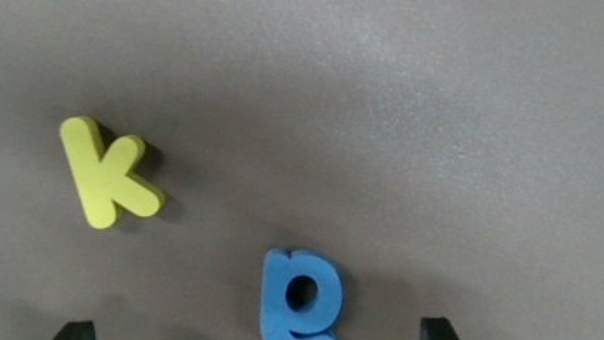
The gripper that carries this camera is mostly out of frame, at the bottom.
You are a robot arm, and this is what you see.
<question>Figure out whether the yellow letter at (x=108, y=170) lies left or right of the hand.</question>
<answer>left</answer>
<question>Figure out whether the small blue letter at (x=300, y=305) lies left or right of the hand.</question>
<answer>right</answer>
